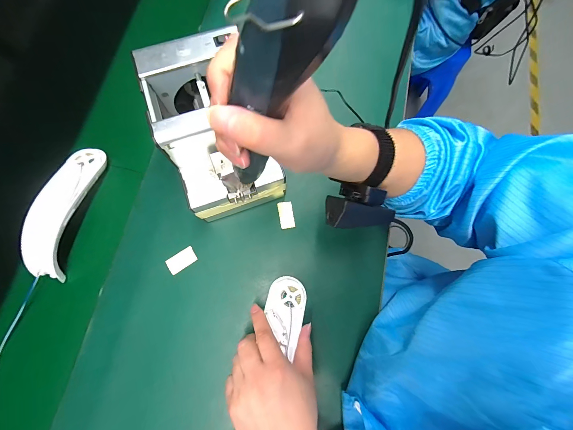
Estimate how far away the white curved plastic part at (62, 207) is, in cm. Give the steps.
Endpoints: (82, 149), (36, 277)
True span ≈ 19.7 cm
Span in pixels = √((82 − 36)² + (277 − 149)²) = 136 px
Focal length ≈ 260 px
Depth = focal length × true span ÷ span in pixels = 260 × 19.7 ÷ 136 = 37.7 cm
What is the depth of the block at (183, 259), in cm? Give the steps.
Endpoints: (168, 269), (194, 252)
True span ≈ 4.5 cm
Span in pixels = √((194 − 168)² + (269 − 252)²) = 31 px
Depth = focal length × true span ÷ span in pixels = 260 × 4.5 ÷ 31 = 37.7 cm
